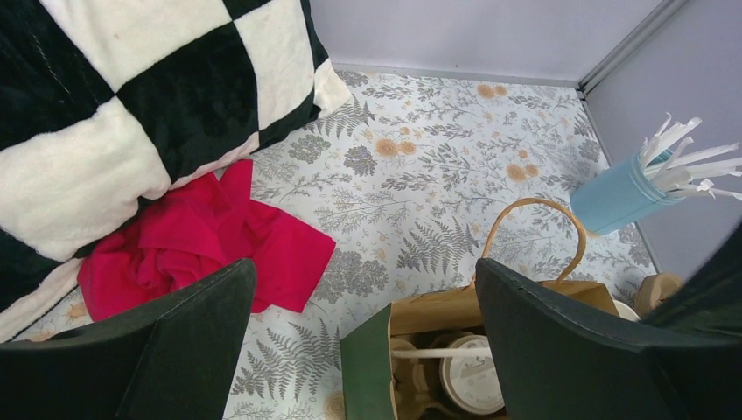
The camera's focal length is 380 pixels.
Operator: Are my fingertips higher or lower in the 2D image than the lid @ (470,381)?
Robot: Higher.
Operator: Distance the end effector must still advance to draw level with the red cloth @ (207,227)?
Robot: 20.0 centimetres.
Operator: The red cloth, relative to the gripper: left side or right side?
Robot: Left.
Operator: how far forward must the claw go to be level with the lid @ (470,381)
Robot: 5.0 centimetres.
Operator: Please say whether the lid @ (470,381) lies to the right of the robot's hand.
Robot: Yes.
